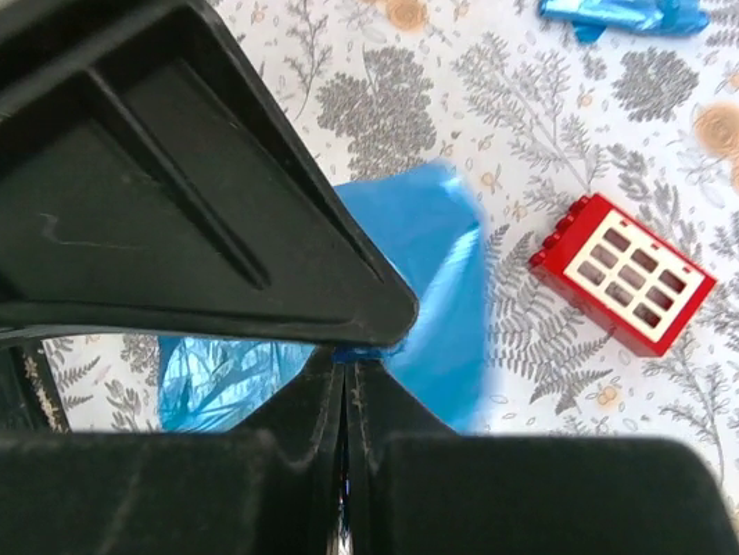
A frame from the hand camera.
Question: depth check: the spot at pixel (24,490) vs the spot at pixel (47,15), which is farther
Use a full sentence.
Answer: Of the spot at pixel (24,490) and the spot at pixel (47,15), the camera is farther from the spot at pixel (47,15).

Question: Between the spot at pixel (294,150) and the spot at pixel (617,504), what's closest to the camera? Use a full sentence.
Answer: Between the spot at pixel (294,150) and the spot at pixel (617,504), the one that comes first in depth is the spot at pixel (617,504).

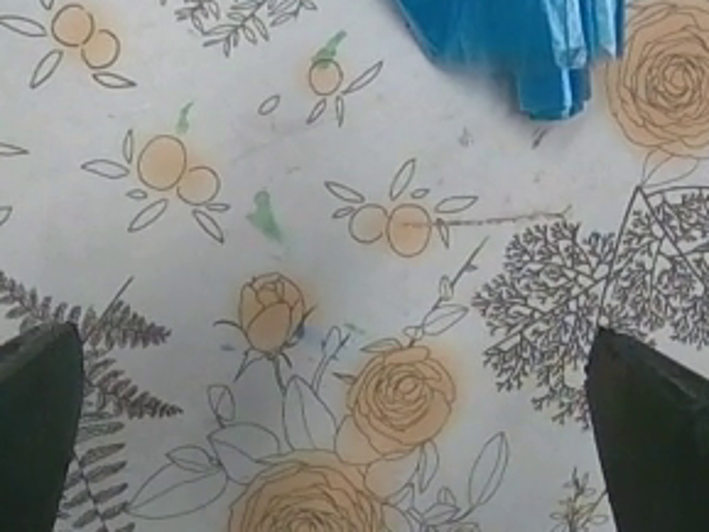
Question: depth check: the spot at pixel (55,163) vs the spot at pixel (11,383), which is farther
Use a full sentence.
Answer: Of the spot at pixel (55,163) and the spot at pixel (11,383), the camera is farther from the spot at pixel (55,163).

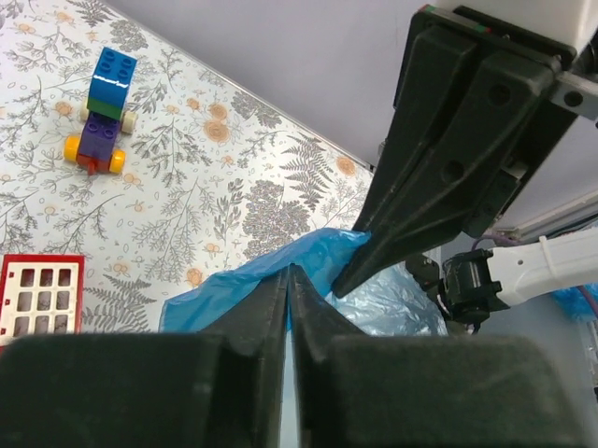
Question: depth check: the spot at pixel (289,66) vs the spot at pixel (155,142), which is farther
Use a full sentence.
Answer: Of the spot at pixel (289,66) and the spot at pixel (155,142), the camera is farther from the spot at pixel (289,66).

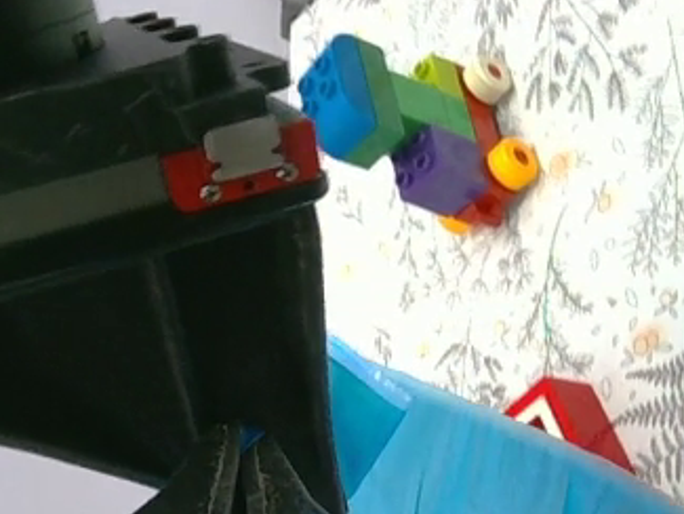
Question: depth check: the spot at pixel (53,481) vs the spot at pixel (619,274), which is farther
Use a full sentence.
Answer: Of the spot at pixel (53,481) and the spot at pixel (619,274), the camera is farther from the spot at pixel (53,481).

